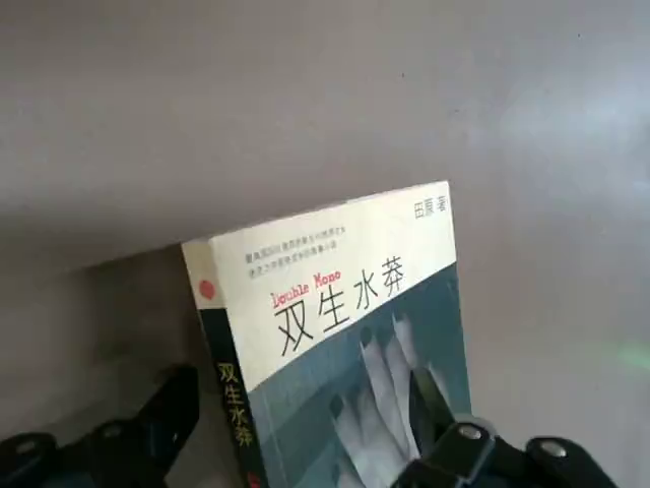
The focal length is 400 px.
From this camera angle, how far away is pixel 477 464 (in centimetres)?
8.6

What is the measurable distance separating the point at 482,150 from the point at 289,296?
8.47 inches

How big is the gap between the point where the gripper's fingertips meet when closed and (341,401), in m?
0.02

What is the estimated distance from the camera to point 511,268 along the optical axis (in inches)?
12.70

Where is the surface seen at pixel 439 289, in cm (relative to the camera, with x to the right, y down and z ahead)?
(6.4, 2.3, 22.5)

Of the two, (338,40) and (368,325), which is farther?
(338,40)

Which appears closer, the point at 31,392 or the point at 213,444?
the point at 31,392

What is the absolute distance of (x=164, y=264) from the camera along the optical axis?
14.7 centimetres

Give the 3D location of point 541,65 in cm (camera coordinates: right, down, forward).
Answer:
(19.2, -16.4, 34.8)

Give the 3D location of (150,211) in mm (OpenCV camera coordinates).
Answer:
(-64, -14, 143)

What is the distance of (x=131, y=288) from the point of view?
0.458ft

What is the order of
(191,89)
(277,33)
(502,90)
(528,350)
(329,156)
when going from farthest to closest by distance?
(528,350)
(502,90)
(329,156)
(277,33)
(191,89)

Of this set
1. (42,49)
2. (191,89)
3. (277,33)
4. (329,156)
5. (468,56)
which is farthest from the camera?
(468,56)

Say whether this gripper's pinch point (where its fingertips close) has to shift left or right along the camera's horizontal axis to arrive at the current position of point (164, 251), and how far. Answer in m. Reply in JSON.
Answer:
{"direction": "left", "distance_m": 0.052}

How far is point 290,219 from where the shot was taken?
0.466 ft

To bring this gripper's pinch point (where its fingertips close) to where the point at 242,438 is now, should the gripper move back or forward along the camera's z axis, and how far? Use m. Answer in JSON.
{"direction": "back", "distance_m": 0.028}

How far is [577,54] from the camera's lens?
15.79 inches

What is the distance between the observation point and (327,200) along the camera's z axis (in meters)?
0.20

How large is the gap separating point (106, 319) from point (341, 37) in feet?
0.55

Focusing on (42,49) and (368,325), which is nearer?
(42,49)

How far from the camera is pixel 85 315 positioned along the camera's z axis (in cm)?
13.1

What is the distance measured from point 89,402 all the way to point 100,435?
4.3 centimetres

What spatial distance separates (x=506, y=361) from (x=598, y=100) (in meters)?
0.33

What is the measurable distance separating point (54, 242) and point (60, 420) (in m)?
0.06

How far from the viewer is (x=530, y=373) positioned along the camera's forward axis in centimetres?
35.3

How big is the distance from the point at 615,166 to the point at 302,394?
1.775 ft

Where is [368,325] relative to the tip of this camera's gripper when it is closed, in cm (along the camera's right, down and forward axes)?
(2.7, -1.7, 2.0)
